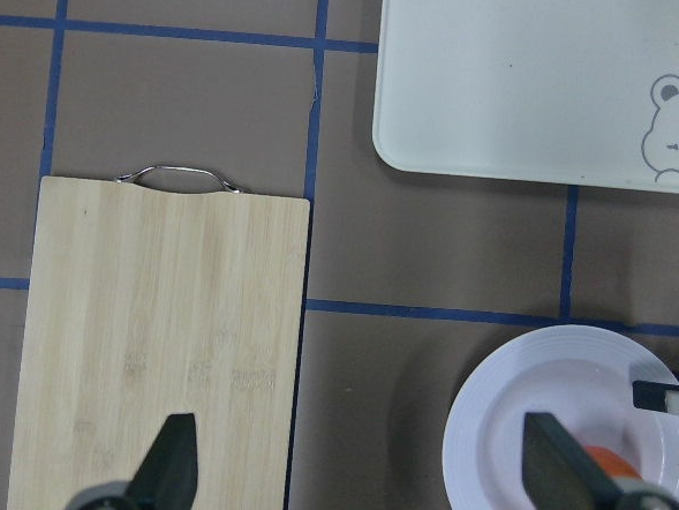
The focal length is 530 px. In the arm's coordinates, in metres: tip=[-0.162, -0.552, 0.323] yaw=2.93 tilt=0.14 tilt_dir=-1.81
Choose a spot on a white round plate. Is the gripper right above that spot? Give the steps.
White round plate: pixel (575, 372)
Where the gripper would land: (326, 311)
Offset right in the image ≈ 0.216 m
Offset up in the image ≈ -0.054 m
Image right, in the arm's axes = (cos(yaw), sin(yaw)) = (cos(2.93), sin(2.93)) = (-0.978, 0.210)
Image up, in the arm's axes = (-sin(yaw), cos(yaw)) = (-0.210, -0.978)
Move = offset right · image right + offset up · image up = 0.216 · (-0.978, 0.210) + (-0.054) · (-0.210, -0.978) = (-0.200, 0.098) m
Target = tip + move = (-0.162, -0.552) + (-0.200, 0.098) = (-0.362, -0.454) m
Length of the move = √((-0.200)² + 0.098²) = 0.223 m
Lined up (within 0.02 m)? 0.223 ≥ 0.02, so no
